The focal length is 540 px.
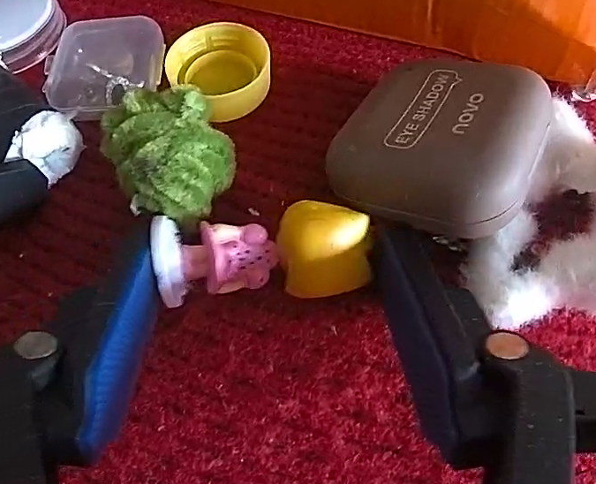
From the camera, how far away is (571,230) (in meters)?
0.124

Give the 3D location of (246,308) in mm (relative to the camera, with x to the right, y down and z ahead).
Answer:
(-12, 16, 127)

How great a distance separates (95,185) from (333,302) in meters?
0.072

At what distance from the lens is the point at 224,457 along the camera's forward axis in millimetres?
111

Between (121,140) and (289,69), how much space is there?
0.062 metres

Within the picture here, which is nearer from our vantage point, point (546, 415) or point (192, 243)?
point (546, 415)

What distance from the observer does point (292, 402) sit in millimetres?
117

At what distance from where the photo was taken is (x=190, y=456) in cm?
11.1

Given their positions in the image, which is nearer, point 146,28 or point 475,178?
point 475,178

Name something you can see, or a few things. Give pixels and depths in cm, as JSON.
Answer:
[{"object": "yellow cap", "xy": [324, 249], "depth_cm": 11.5}, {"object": "pink toy", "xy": [219, 257], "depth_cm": 11.5}]

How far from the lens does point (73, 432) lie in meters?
0.069

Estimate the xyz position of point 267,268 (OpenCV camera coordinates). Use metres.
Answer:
(-0.007, 0.006, 0.122)

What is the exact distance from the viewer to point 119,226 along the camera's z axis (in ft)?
0.450

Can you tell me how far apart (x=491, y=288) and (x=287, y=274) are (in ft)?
0.148

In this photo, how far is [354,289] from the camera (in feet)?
0.423

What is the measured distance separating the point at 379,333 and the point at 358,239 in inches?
0.93

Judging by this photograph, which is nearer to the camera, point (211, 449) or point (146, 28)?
point (211, 449)

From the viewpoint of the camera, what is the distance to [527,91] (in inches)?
4.64
